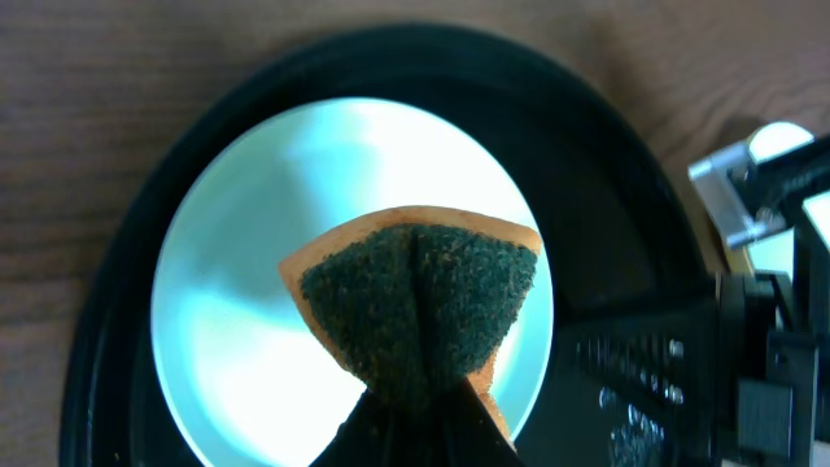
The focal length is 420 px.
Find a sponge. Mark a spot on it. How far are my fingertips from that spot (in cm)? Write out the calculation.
Where the fingertips would meet: at (414, 383), depth ≈ 9.5 cm
Sponge: at (410, 280), depth ≈ 8.0 cm
Forward = object depth − fingertip depth = 8.0 − 9.5 = -1.5 cm
Right of the fingertips ≈ -0.1 cm
Down from the fingertips ≈ -2.5 cm
Straight-line distance = √(forward² + right² + down²) = √((-1.5)² + (-0.1)² + (-2.5)²) = 2.9 cm
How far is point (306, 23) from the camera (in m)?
0.22
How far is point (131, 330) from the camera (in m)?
0.16
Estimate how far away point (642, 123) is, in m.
0.33
